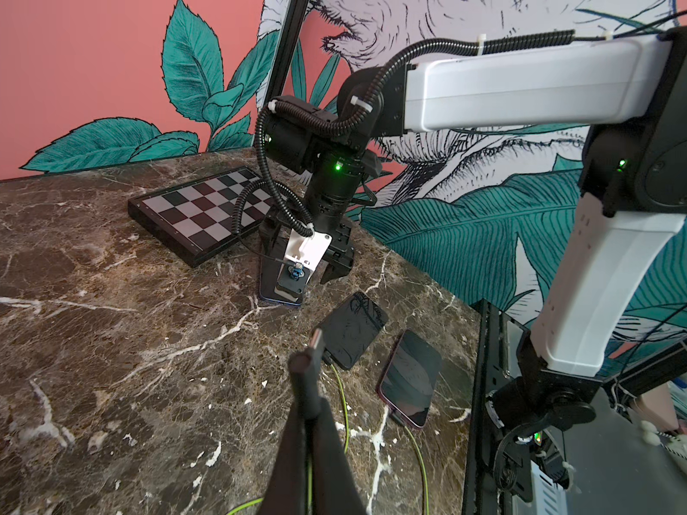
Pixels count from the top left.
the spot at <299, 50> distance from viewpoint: 73 cm
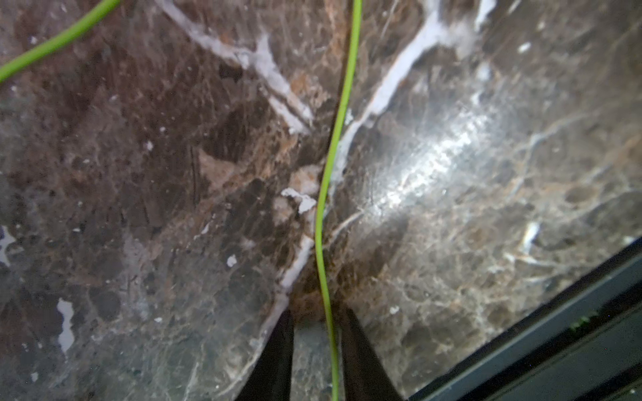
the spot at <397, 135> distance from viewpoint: 8 cm
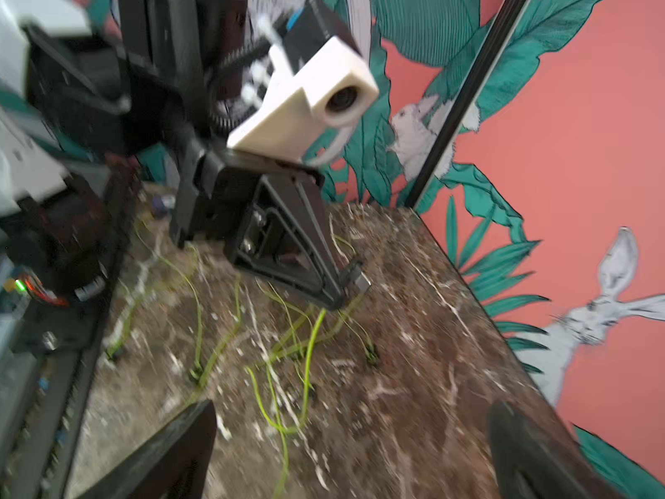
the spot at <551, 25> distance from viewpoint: 55 cm
